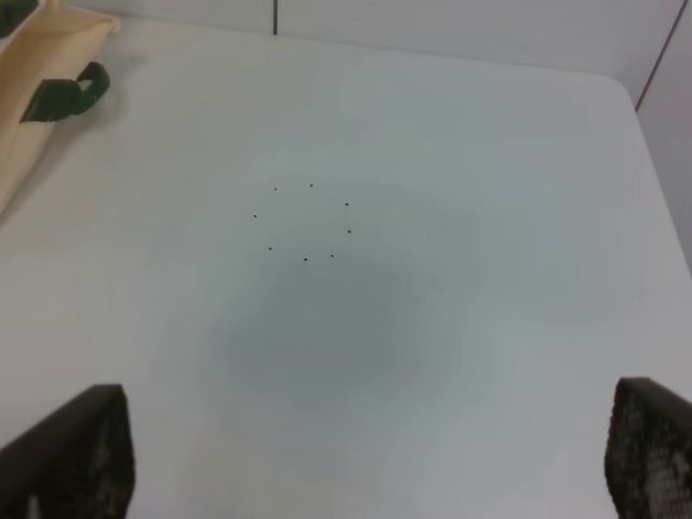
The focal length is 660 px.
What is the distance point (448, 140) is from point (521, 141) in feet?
0.228

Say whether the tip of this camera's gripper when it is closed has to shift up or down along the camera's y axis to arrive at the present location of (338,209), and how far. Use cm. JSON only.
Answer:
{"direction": "up", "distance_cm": 7.2}

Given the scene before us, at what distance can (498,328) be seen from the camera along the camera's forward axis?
46.9cm

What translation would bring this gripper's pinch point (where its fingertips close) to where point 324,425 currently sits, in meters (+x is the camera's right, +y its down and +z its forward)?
(-0.017, 0.072, 0.288)

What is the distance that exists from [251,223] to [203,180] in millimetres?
63

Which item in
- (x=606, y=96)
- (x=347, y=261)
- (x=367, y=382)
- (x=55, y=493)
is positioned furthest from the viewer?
(x=606, y=96)

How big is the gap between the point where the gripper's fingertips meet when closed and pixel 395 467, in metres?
0.291

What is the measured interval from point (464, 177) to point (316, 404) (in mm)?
256

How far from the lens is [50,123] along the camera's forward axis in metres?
0.524

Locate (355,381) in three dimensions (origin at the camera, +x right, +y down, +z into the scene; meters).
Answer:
(0.004, 0.079, 0.430)

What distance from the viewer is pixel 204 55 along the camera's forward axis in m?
0.661

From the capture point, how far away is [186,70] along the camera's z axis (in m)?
0.642

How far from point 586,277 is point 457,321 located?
0.115 metres

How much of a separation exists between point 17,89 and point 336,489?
1.394 ft

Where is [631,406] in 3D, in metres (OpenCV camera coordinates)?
(0.047, 0.024, 0.110)

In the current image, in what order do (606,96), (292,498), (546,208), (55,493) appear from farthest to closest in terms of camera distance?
(606,96) → (546,208) → (292,498) → (55,493)

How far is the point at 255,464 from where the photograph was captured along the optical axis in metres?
0.388

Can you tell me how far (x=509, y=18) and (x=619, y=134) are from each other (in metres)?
0.159

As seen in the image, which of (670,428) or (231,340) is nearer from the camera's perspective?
(670,428)

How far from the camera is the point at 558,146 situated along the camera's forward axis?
0.612 metres

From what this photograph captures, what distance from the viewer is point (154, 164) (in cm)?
55.0

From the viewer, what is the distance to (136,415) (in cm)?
40.2

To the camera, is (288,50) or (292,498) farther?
(288,50)

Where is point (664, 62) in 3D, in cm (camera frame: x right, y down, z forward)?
(32.5, -20.4, 68.4)

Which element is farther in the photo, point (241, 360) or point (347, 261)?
point (347, 261)

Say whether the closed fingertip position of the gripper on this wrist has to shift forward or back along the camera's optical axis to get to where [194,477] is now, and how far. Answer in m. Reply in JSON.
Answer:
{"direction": "forward", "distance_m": 0.260}

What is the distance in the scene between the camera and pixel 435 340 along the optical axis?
1.501ft
